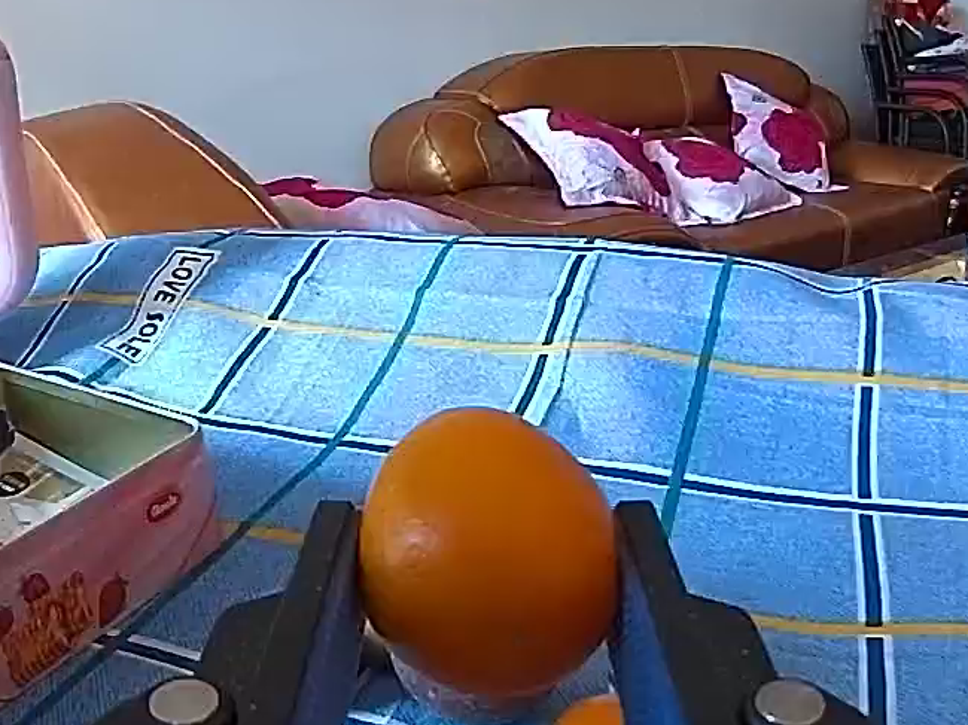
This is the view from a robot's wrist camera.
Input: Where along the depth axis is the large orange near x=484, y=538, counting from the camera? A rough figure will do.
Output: Around 10 centimeters.
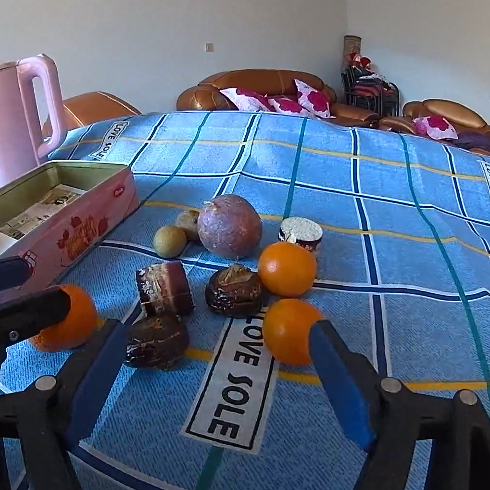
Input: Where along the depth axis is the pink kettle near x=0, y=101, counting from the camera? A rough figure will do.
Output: Around 32 centimeters.
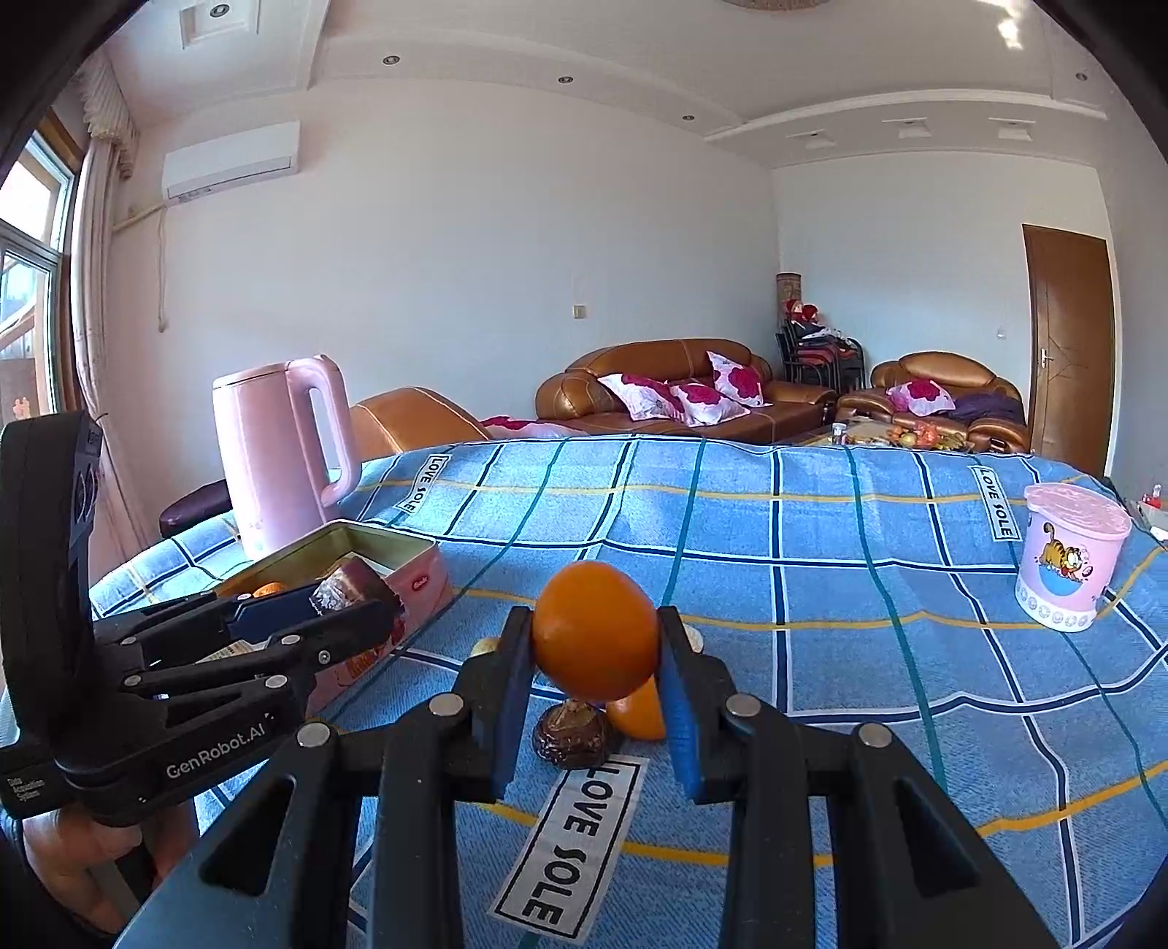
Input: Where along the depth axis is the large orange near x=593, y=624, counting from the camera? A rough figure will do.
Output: Around 10 centimeters.
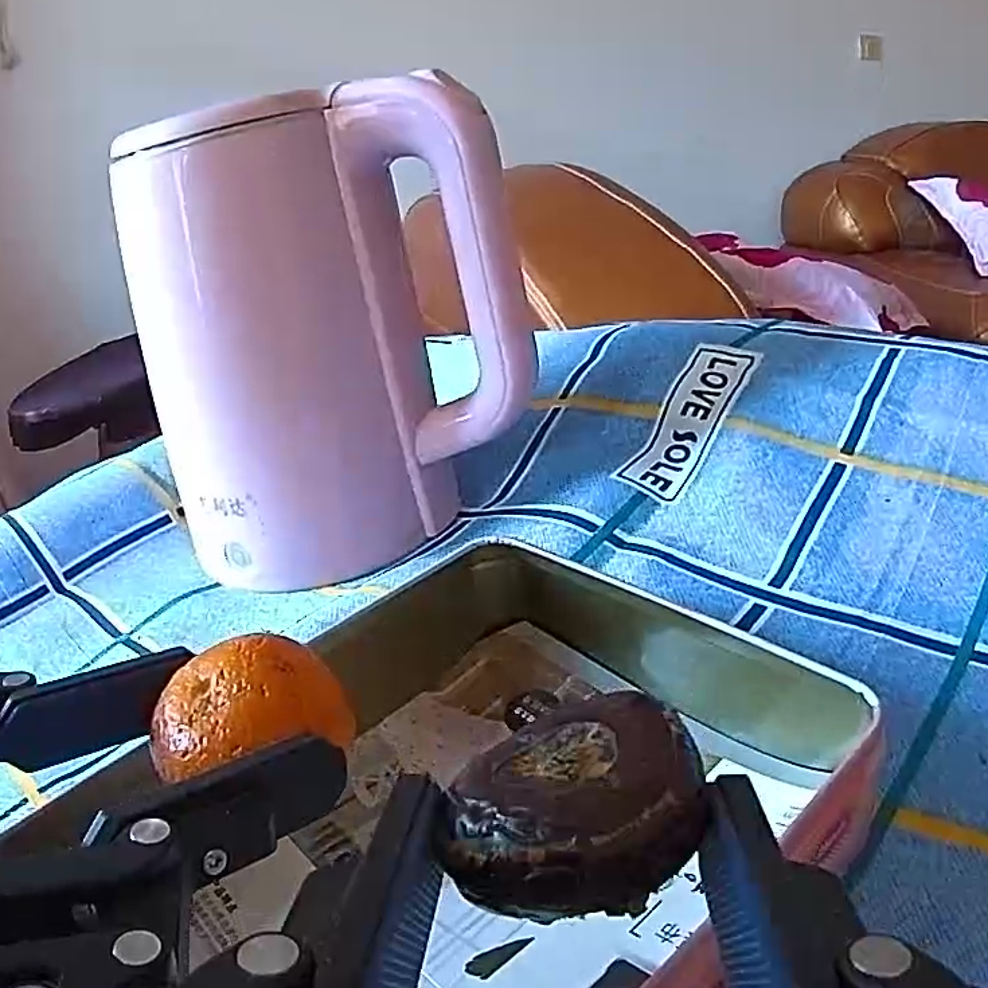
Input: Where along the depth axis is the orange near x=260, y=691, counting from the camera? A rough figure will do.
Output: Around 16 centimeters.
